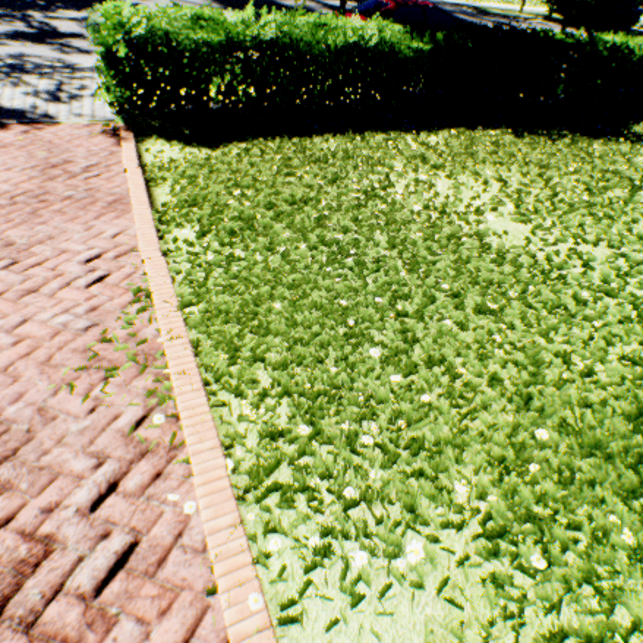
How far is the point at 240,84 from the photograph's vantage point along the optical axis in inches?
313

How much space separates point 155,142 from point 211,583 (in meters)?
6.84

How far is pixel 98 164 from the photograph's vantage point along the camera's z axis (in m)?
6.60

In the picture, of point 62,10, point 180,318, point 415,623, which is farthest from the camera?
point 62,10

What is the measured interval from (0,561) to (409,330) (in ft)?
9.51

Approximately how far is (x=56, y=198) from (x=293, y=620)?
5.34m

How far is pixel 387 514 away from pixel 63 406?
217 centimetres

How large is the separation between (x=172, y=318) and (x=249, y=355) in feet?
2.59

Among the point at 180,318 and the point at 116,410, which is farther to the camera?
the point at 180,318

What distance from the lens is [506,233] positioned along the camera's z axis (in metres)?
5.41

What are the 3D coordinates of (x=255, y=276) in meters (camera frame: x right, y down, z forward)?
(-0.61, -0.45, 4.47)

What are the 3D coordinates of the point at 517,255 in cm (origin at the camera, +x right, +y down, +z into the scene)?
(221, -75, 506)

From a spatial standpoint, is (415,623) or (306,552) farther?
(306,552)

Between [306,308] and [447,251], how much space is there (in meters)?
1.91

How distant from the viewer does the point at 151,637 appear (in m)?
2.30

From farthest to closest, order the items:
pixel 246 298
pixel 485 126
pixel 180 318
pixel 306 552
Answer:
1. pixel 485 126
2. pixel 246 298
3. pixel 180 318
4. pixel 306 552

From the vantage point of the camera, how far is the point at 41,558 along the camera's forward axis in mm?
2534

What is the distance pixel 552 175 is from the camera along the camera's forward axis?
7.08m

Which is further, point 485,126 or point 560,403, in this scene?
point 485,126

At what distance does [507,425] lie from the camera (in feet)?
10.3

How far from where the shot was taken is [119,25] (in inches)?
268

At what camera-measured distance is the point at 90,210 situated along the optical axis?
18.0 feet

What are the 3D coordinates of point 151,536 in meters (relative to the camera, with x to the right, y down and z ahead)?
(-0.86, 1.09, 2.63)
